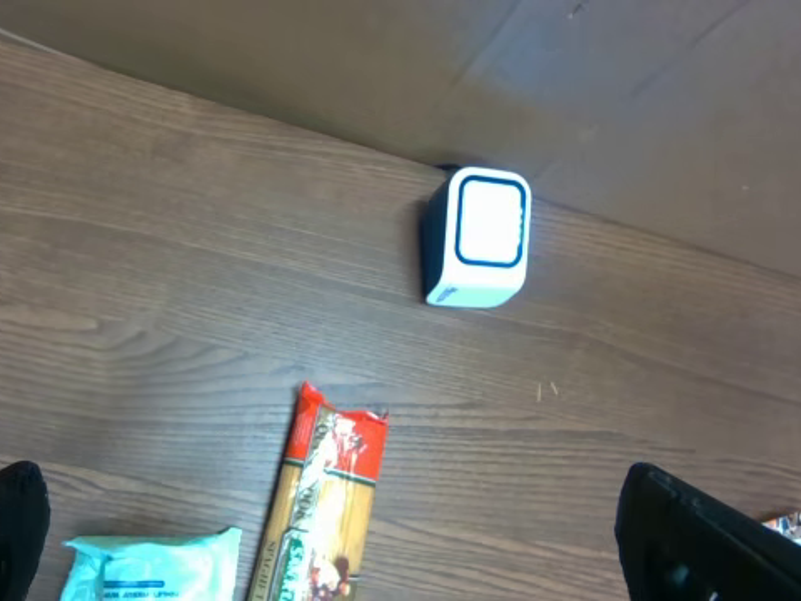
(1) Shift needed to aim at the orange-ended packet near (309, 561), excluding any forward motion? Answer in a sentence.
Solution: The alignment correction needed for the orange-ended packet in the end effector's frame is 13 mm to the left and 302 mm down.
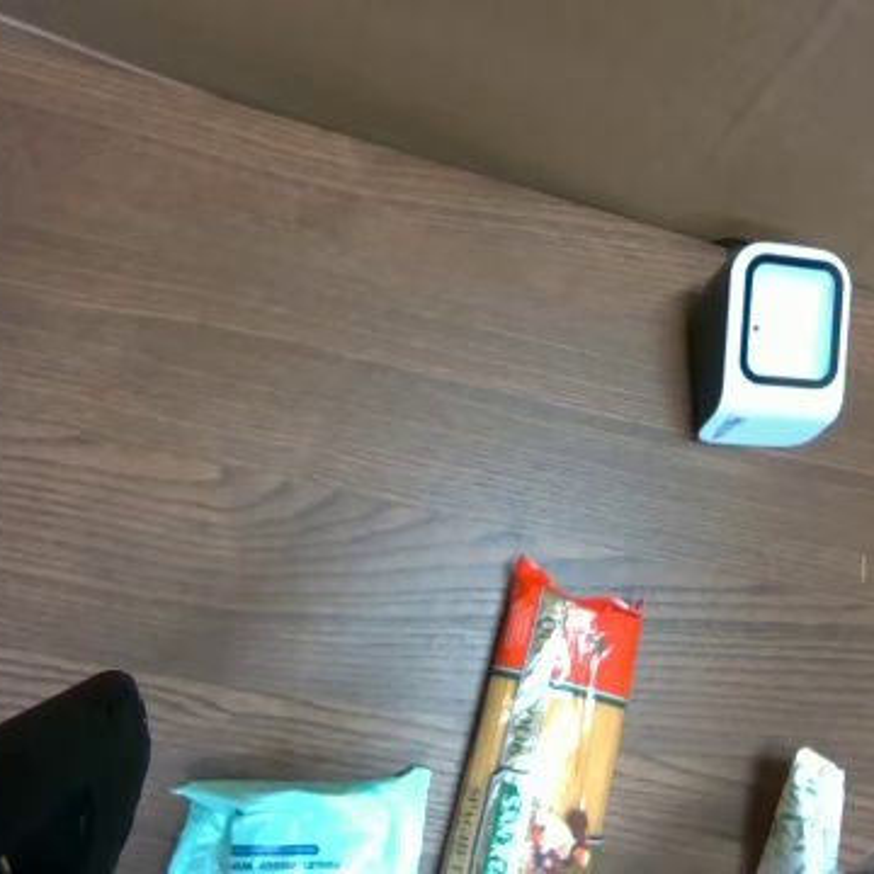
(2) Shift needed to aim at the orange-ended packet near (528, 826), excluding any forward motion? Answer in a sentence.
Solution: The alignment correction needed for the orange-ended packet in the end effector's frame is 13 mm to the left and 305 mm down.
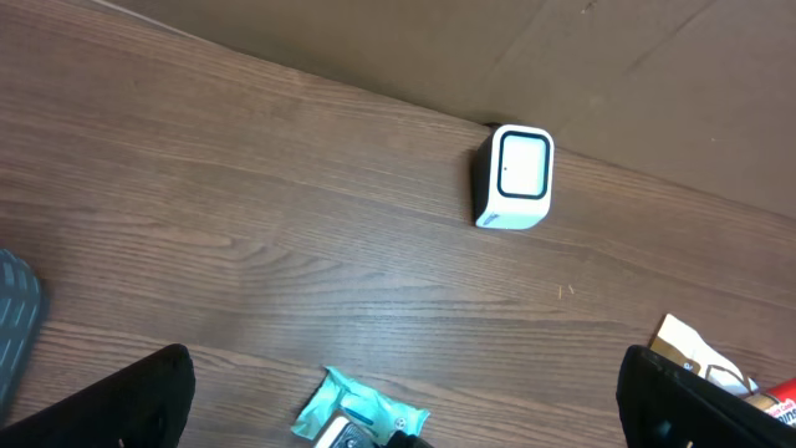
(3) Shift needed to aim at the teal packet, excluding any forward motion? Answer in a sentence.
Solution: The alignment correction needed for the teal packet in the end effector's frame is 27 mm to the left and 319 mm down.
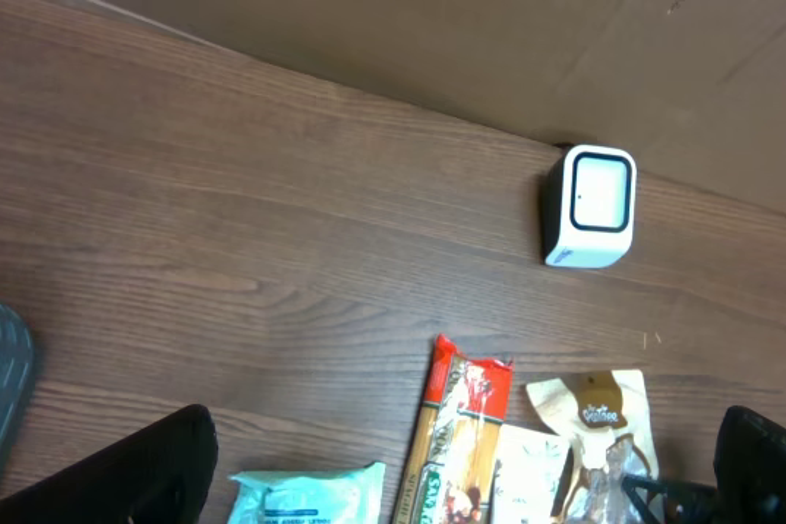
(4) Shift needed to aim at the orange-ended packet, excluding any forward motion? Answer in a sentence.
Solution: The alignment correction needed for the orange-ended packet in the end effector's frame is 7 mm to the left and 285 mm down.
